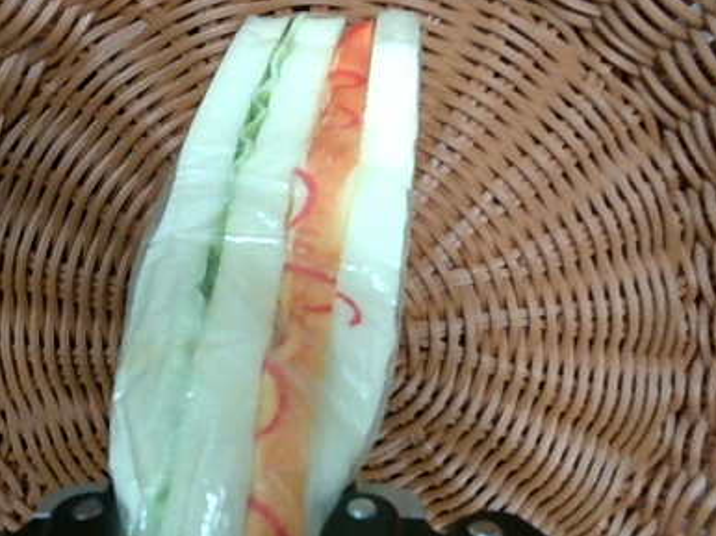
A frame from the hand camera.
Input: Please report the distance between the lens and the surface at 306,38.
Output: 17.5 cm.
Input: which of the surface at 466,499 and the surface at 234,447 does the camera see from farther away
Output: The surface at 466,499.
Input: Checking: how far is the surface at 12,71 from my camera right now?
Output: 19.1 cm.
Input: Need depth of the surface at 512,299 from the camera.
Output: 21.7 cm.
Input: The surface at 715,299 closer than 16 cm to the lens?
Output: No.
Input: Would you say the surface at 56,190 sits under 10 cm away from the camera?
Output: No.
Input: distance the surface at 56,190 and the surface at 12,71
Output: 3.6 cm.
